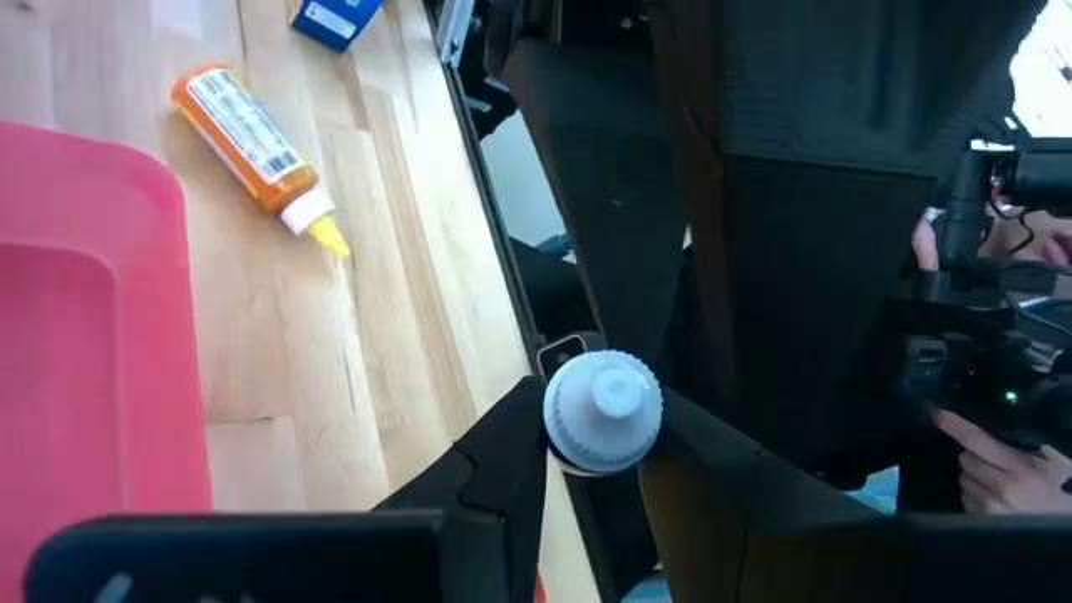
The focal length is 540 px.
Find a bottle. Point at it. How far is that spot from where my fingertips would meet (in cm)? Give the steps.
Where the fingertips would meet: pixel (591, 402), depth ~ 11.0 cm
Bottle: pixel (225, 114), depth ~ 28.3 cm
Forward = object depth - fingertip depth = 28.3 - 11.0 = 17.3 cm
Right of the fingertips ~ -17.6 cm
Down from the fingertips ~ -12.0 cm
Total distance = sqrt(forward**2 + right**2 + down**2) = sqrt(17.3**2 + (-17.6)**2 + (-12.0)**2) = 27.4 cm
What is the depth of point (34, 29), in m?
0.260
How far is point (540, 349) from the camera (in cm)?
42.0
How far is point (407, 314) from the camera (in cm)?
35.4
